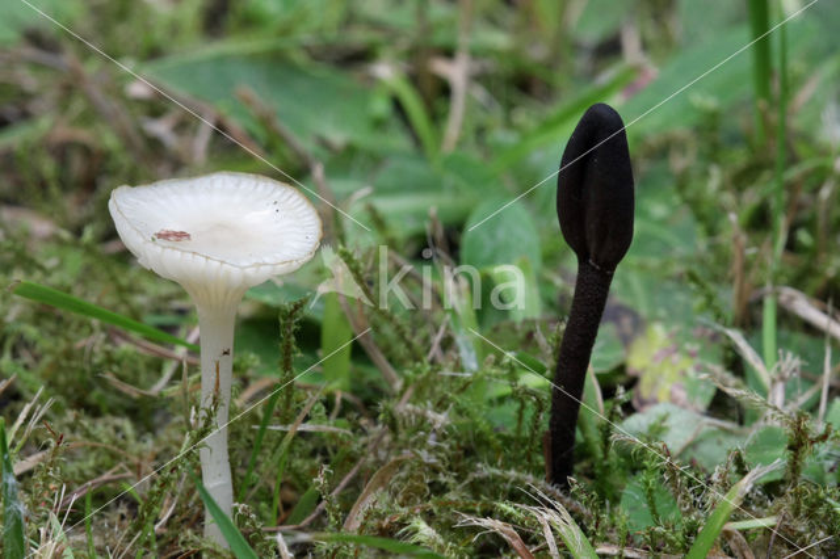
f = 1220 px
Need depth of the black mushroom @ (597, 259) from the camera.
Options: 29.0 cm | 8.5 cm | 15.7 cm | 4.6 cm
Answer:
15.7 cm
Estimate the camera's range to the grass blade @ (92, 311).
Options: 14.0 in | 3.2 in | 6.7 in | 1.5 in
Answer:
6.7 in
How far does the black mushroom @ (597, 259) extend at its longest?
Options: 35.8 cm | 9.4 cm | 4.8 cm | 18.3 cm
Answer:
4.8 cm
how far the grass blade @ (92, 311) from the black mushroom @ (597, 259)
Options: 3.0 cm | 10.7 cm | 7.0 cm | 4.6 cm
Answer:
7.0 cm
